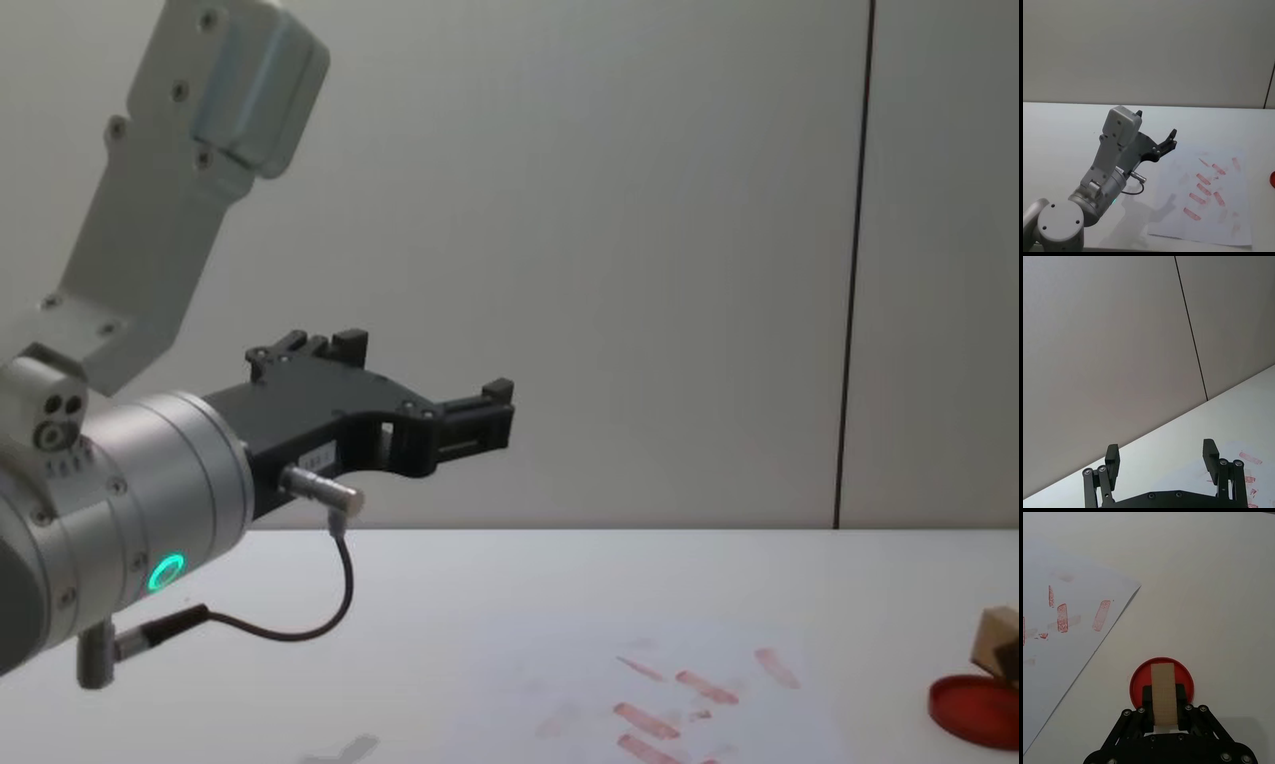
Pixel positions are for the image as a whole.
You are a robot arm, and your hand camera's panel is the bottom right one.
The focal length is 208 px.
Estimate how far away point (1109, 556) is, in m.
0.293
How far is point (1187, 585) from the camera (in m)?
0.261
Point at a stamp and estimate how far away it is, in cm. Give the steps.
Position in the image: (1163, 693)
Opposite edges: (1152, 696), (1176, 695)
Apparent size = √((1176 − 1152)² + (696 − 695)²) = 24 px
Physical size ≈ 1.7 cm
Depth = focal length × physical size / apparent size = 208 × 1.7 / 24 = 14.7 cm
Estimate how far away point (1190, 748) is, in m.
0.102
